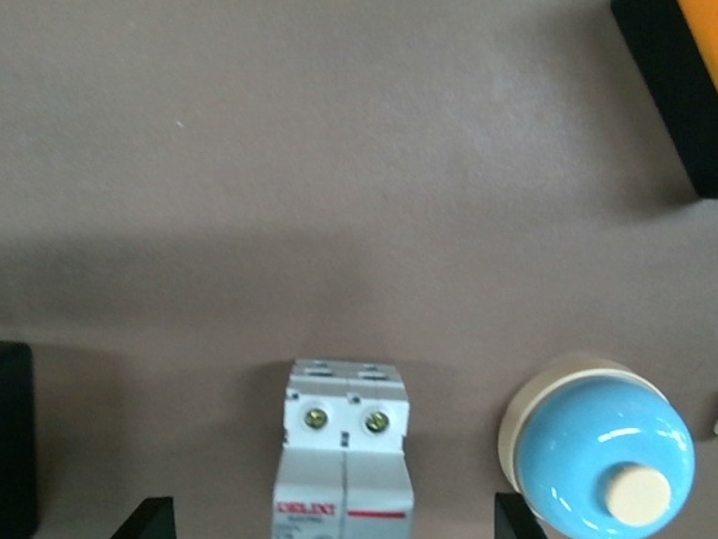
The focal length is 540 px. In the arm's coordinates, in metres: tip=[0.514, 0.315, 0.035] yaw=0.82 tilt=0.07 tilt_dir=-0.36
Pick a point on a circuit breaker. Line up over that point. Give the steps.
Circuit breaker: pixel (344, 489)
Going straight down, the gripper lands at: (335, 504)
Offset right in the picture: about 0.003 m
Offset up in the picture: about 0.016 m
Picture right, in the arm's axes = (cos(yaw), sin(yaw)) = (cos(0.82), sin(0.82)) = (0.682, 0.731)
Picture up, in the arm's axes = (-sin(yaw), cos(yaw)) = (-0.731, 0.682)
Move = offset right * picture right + offset up * picture up = 0.003 * (0.682, 0.731) + 0.016 * (-0.731, 0.682) = (-0.010, 0.013) m
Goal = tip + move = (0.514, 0.315) + (-0.010, 0.013) = (0.504, 0.328) m
Length of the move = sqrt((-0.010)^2 + 0.013^2) = 0.016 m
Lined up to begin with (within 0.02 m)? 0.016 < 0.02, so yes
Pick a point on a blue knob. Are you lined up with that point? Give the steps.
Blue knob: pixel (602, 452)
Going straight down, the gripper lands at: (335, 504)
Offset right in the picture: about 0.083 m
Offset up in the picture: about 0.013 m
Picture right, in the arm's axes = (cos(yaw), sin(yaw)) = (cos(0.82), sin(0.82)) = (0.682, 0.731)
Picture up, in the arm's axes = (-sin(yaw), cos(yaw)) = (-0.731, 0.682)
Move = offset right * picture right + offset up * picture up = 0.083 * (0.682, 0.731) + 0.013 * (-0.731, 0.682) = (0.047, 0.070) m
Goal = tip + move = (0.514, 0.315) + (0.047, 0.070) = (0.561, 0.385) m
Length of the move = sqrt(0.047^2 + 0.070^2) = 0.084 m
Lined up (within 0.02 m)? 0.084 >= 0.02, so no
